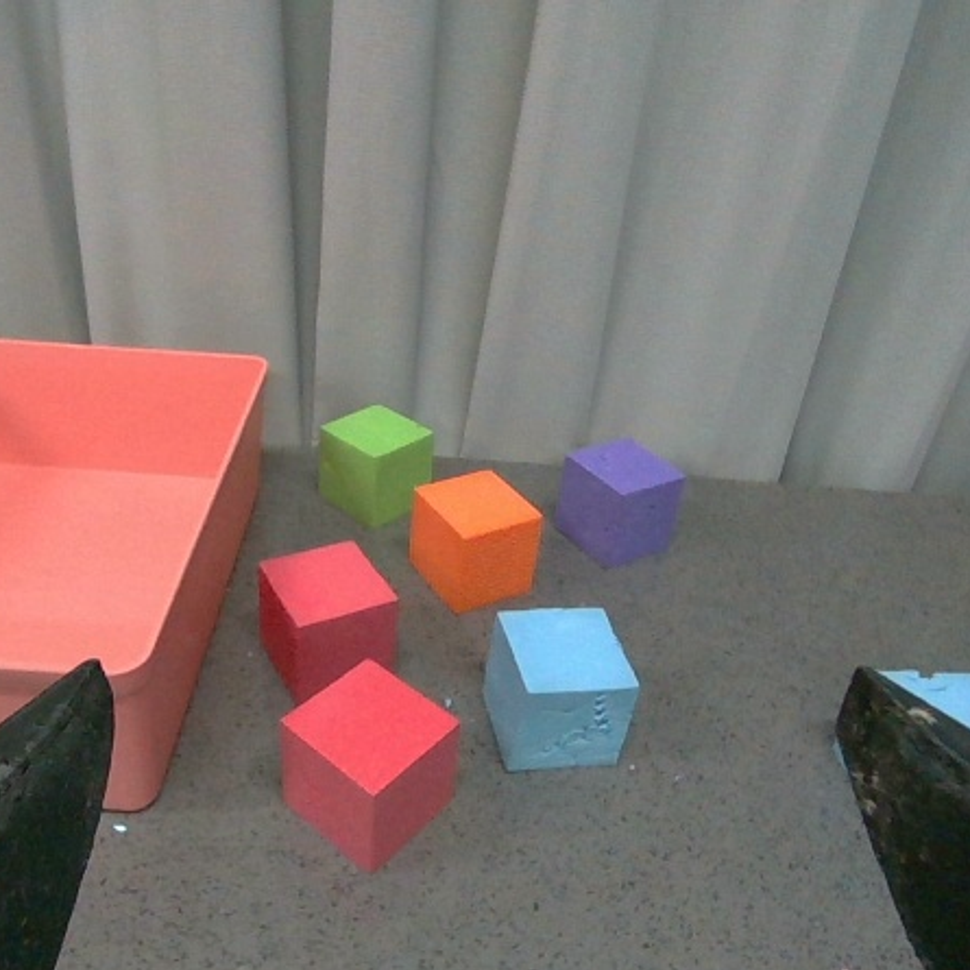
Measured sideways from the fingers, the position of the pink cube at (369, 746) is 1.9 cm left.
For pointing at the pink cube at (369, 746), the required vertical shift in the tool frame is down.
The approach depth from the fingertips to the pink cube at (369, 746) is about 20.7 cm.
